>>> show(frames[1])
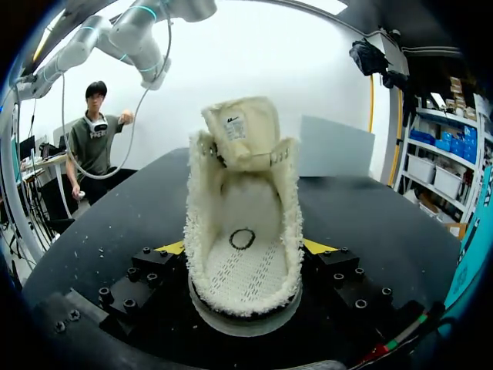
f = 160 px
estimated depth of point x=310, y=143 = 13 inches.
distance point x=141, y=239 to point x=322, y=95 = 54 inches.
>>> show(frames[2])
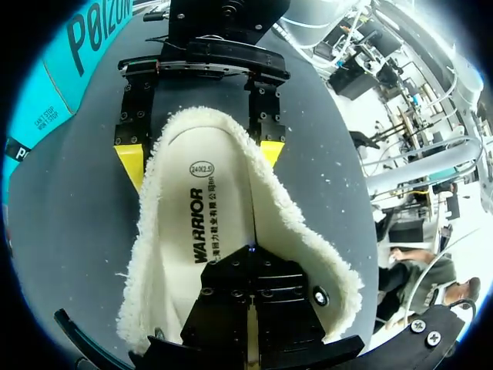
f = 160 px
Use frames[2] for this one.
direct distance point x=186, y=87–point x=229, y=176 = 5 inches.
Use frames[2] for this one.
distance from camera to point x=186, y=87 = 6 inches.
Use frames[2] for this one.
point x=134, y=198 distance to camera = 4 inches.
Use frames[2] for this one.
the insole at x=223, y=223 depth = 4 inches.
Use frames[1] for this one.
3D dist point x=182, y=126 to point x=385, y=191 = 51 inches.
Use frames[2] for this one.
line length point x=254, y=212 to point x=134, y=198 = 4 inches.
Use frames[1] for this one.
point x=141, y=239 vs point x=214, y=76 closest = Point x=141, y=239.
